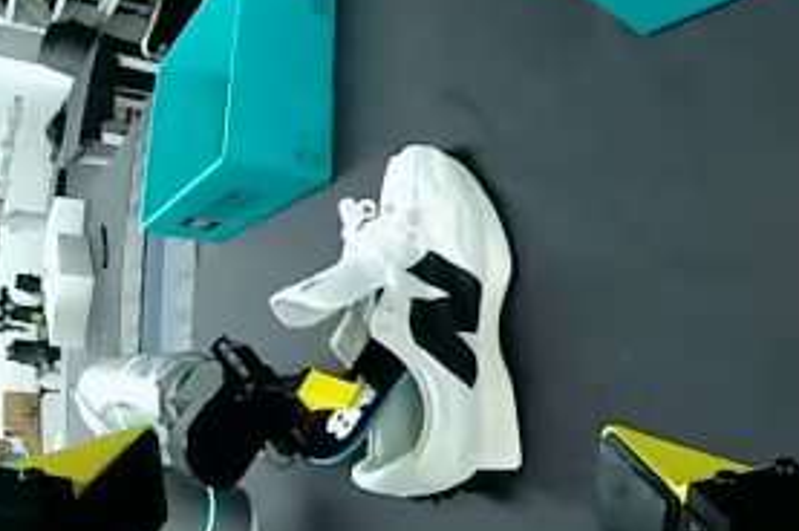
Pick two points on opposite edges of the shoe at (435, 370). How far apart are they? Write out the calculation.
Actual size ≈ 23.5 cm
Endpoints: (356, 199), (481, 469)
Apparent size = √((481 − 356)² + (469 − 199)²) = 298 px
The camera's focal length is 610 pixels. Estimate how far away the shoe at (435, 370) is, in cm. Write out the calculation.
Distance = focal length × actual size / apparent size = 610 × 23.5 / 298 = 48.1 cm
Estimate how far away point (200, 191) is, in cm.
72.8
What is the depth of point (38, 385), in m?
3.957
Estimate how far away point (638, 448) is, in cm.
9.2
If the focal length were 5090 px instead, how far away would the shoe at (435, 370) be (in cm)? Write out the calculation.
Distance = focal length × actual size / apparent size = 5090 × 23.5 / 298 = 401.4 cm
